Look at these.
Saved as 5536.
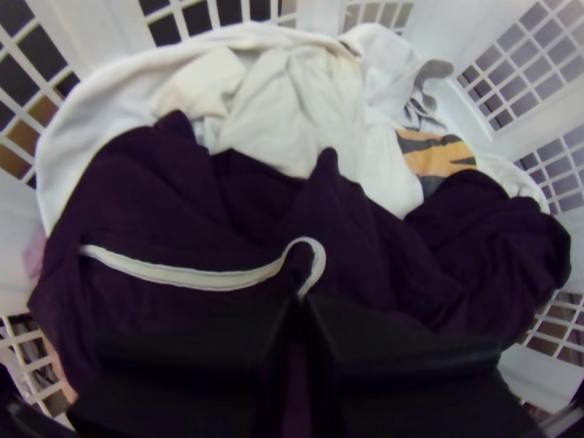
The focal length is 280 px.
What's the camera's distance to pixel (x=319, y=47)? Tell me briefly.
Roughly 6.7 inches from the viewpoint.

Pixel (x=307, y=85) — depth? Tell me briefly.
About 6.2 inches from the camera.

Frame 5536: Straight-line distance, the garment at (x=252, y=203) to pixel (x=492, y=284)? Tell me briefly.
Approximately 6.0 inches.

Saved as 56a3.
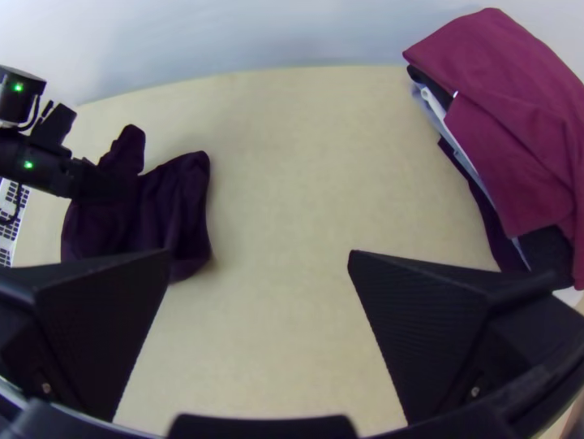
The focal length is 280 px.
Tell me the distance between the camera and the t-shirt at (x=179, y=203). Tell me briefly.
14.0 inches, roughly.

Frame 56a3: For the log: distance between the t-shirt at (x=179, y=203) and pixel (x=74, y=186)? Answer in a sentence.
I get 6.0 inches.

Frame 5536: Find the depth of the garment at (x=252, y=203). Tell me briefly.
4.9 inches, roughly.

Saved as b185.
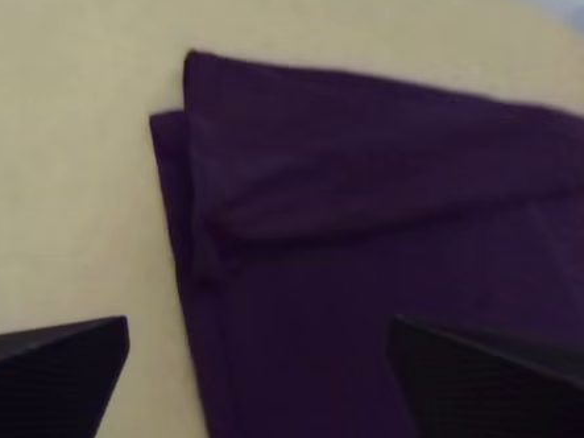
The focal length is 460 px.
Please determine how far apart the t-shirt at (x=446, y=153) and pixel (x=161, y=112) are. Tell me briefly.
Approximately 8.4 inches.

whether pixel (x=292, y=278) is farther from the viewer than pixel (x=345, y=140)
No

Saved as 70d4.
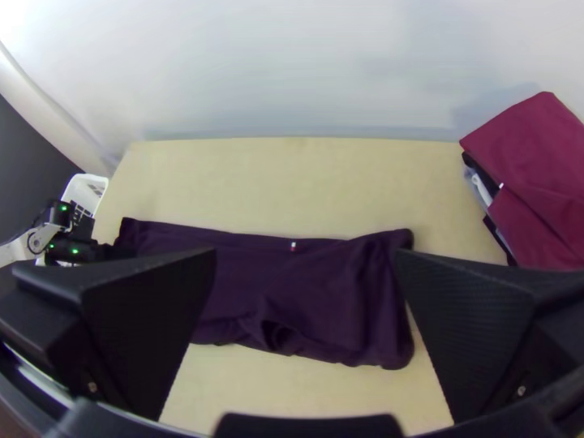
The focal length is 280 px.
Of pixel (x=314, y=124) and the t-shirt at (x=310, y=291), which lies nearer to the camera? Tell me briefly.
The t-shirt at (x=310, y=291), I think.

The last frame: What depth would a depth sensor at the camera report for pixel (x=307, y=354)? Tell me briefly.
About 13.3 inches from the camera.

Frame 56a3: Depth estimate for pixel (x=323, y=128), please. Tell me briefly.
About 14.0 inches.

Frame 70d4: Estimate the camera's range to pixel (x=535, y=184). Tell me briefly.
8.1 inches from the camera.

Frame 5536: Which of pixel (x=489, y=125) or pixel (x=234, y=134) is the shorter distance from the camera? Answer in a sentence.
Pixel (x=234, y=134) is in front.

